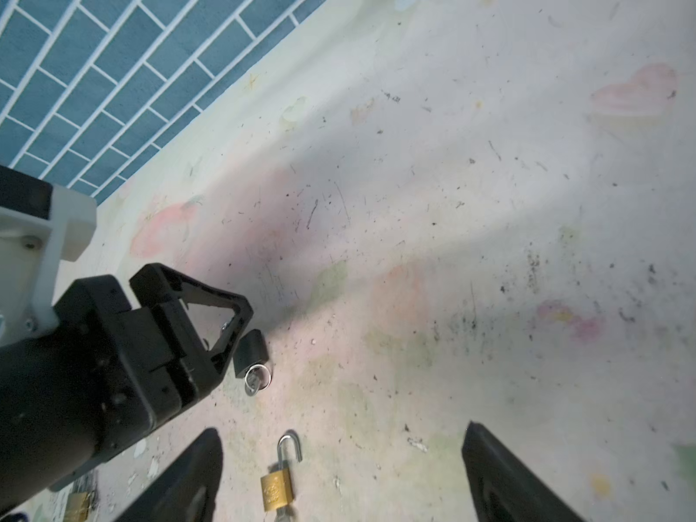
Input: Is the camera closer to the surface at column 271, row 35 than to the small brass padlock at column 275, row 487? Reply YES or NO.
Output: NO
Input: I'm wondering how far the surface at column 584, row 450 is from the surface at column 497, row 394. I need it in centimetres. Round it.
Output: approx 4 centimetres
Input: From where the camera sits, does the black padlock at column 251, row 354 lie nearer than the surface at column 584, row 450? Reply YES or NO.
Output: NO
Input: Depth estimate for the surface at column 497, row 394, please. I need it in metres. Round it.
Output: Close to 0.16 metres.
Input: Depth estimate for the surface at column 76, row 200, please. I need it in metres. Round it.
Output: It's 0.16 metres away.
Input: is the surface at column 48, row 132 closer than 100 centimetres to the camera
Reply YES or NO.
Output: YES
